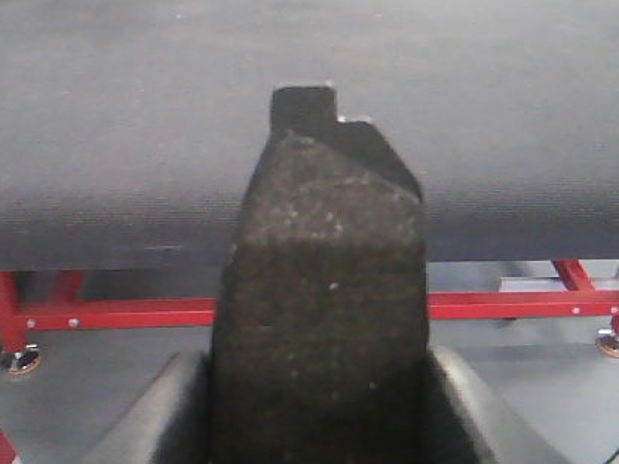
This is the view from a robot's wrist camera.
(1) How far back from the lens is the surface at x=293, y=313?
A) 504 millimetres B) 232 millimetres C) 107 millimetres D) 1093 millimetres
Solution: C
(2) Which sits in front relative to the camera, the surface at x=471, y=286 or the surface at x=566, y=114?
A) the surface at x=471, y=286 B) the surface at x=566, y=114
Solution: B
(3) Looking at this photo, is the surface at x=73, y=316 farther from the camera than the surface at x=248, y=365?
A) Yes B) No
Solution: A
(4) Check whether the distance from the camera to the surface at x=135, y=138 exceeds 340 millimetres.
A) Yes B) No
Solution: A
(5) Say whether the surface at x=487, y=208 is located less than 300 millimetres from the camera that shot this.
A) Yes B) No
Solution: B
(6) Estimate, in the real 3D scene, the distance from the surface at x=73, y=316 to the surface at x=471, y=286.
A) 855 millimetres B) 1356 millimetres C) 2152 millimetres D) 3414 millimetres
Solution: A
